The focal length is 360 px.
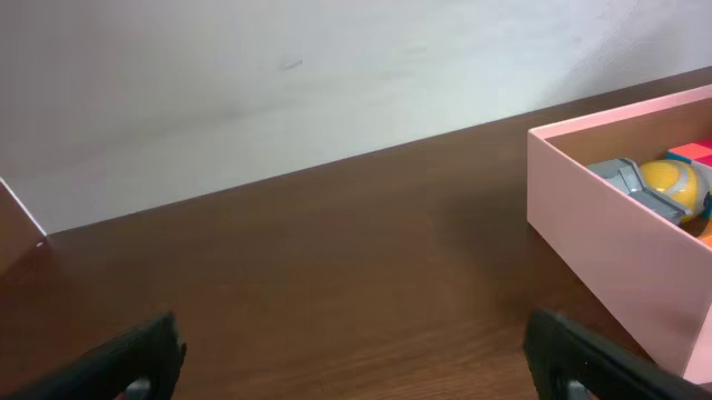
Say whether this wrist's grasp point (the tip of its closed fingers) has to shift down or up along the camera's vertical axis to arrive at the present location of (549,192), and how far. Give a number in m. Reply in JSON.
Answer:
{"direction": "up", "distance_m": 0.041}

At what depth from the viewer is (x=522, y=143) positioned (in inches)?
20.40

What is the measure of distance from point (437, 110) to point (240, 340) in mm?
454

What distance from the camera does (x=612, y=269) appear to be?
24.8cm

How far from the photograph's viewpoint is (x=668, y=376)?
0.060 metres

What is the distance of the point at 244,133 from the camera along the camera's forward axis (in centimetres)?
58.6

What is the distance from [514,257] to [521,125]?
317mm

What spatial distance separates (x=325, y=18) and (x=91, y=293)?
481mm

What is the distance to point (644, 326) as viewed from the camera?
0.749 ft

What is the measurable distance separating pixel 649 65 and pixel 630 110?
389 millimetres

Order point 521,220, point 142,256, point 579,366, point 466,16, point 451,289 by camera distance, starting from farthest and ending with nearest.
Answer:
1. point 466,16
2. point 142,256
3. point 521,220
4. point 451,289
5. point 579,366

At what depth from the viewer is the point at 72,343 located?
37.5 cm

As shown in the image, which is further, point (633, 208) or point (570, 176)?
point (570, 176)

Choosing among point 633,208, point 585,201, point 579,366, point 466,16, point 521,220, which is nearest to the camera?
point 579,366

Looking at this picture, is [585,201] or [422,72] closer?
[585,201]

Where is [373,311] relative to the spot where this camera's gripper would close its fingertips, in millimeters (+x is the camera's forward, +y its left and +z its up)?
(224, -15, -64)

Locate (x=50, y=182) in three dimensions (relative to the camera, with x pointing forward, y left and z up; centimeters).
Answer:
(59.8, 51.4, 3.1)

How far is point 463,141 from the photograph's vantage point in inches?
22.50

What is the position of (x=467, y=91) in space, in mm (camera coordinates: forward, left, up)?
(585, -179, 178)

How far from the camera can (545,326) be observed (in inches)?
3.42

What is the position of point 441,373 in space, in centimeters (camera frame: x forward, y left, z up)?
(25.6, -5.9, -12.3)

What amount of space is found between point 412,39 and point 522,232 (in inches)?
13.34

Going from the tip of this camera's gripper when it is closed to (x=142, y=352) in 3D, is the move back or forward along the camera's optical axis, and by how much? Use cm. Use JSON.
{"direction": "back", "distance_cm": 1.7}

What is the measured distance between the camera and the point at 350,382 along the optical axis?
26.6 cm

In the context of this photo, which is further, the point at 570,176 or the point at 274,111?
the point at 274,111

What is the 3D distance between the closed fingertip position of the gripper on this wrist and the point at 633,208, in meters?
0.203

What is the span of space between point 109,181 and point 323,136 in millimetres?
370
